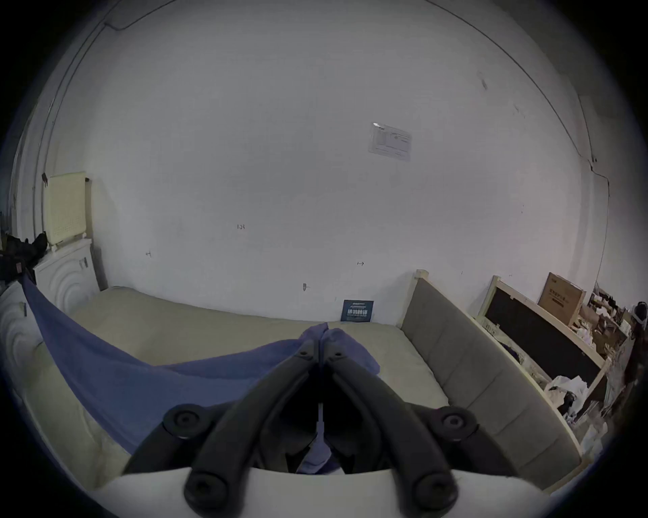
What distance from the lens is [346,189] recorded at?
844mm

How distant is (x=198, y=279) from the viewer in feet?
2.960

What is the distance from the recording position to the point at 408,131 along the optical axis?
766 mm

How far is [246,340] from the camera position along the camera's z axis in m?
0.768

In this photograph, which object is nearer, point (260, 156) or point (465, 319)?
point (465, 319)

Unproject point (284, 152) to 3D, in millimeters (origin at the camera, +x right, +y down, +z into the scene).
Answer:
(-177, -476, 763)

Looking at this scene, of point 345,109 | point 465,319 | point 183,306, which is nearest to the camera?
point 465,319

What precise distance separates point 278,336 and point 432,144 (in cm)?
125.3

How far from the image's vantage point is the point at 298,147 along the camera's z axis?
2.499ft

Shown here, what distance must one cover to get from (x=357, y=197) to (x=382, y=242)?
26.3 cm

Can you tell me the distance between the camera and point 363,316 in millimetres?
1065

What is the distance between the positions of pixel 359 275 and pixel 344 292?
0.397ft

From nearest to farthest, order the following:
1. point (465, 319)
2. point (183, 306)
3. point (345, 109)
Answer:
point (465, 319) < point (345, 109) < point (183, 306)

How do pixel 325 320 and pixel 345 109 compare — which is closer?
pixel 345 109

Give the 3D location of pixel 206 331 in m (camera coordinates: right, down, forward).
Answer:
(-0.553, 0.339, 0.756)

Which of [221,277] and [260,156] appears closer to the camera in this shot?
[260,156]

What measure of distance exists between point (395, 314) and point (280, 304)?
0.682m

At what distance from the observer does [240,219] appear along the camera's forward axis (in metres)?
0.837

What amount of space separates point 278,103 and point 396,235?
87.2cm

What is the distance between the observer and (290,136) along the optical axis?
0.739 meters

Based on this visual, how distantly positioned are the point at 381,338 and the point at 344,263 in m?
0.432

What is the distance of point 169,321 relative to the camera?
0.730m

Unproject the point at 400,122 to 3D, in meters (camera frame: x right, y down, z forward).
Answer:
(0.381, -0.683, 0.750)
